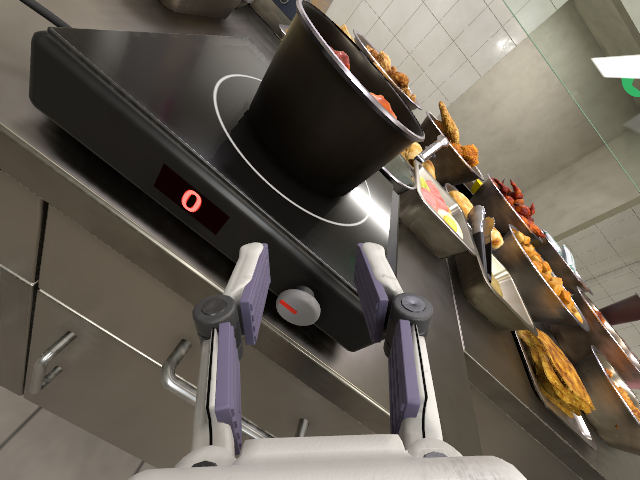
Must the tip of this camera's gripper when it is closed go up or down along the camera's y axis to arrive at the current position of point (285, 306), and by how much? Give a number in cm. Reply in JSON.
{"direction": "down", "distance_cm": 2.7}

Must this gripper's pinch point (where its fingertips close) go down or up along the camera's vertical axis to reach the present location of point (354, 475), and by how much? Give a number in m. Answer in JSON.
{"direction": "down", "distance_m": 0.021}

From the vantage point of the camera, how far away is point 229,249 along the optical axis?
19.8 cm

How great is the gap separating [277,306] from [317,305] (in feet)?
0.094

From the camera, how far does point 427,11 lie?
7.551 feet

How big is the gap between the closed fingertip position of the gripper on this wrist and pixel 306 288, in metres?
0.066

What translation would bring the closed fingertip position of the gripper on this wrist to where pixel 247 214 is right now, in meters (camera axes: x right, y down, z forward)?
(-0.043, -0.035, 0.043)

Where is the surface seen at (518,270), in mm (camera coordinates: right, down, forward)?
(497, 76, 690)

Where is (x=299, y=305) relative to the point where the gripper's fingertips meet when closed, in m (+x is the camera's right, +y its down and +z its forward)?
(-0.010, 0.025, 0.050)

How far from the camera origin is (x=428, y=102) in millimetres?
2663

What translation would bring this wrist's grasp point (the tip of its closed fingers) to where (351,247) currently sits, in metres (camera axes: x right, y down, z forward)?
(0.029, -0.012, 0.089)

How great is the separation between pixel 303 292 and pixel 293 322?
0.093 ft

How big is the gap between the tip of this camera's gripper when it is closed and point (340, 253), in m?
0.077

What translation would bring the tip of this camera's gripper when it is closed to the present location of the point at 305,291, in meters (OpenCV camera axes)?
(-0.007, 0.018, 0.062)

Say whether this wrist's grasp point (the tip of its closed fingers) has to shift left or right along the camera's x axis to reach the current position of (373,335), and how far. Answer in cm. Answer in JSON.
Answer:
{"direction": "right", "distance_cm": 2.6}

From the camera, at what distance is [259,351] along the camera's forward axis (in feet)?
0.766

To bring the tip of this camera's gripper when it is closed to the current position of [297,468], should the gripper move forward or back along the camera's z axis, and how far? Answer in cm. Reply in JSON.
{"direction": "back", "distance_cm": 8.8}

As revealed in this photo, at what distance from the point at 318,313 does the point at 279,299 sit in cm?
2.8

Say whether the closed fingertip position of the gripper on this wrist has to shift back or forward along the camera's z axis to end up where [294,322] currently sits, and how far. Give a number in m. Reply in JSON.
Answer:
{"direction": "forward", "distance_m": 0.062}

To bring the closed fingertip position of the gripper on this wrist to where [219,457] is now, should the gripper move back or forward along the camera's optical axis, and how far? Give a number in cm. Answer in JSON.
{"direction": "back", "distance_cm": 7.7}
